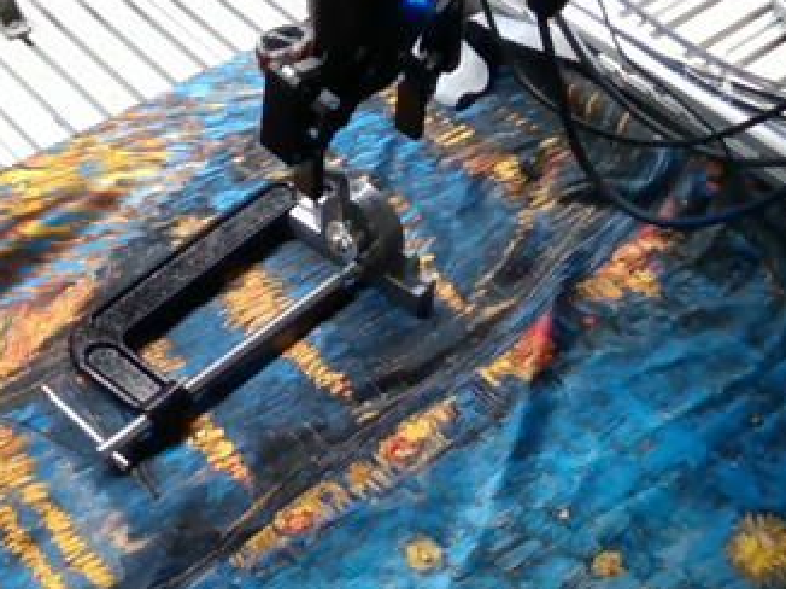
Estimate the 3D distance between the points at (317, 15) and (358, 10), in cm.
3.1
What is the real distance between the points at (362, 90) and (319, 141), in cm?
4.0
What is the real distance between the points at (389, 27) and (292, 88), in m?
0.064
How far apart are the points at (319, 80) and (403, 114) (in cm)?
9.0
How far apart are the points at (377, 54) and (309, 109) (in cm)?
5.4
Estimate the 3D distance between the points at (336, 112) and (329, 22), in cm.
5.6
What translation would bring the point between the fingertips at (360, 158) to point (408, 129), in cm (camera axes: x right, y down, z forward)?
3.3, -2.3, 1.4
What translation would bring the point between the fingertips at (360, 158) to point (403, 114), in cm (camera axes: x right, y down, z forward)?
3.0, -3.2, 1.0
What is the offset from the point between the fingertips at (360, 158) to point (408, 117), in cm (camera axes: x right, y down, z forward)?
3.3, -2.9, 0.7
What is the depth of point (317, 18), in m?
0.644
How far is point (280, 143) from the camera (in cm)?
67.6
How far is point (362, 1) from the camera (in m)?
0.617
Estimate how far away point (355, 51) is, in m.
0.660
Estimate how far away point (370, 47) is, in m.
0.666
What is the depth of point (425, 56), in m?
0.736
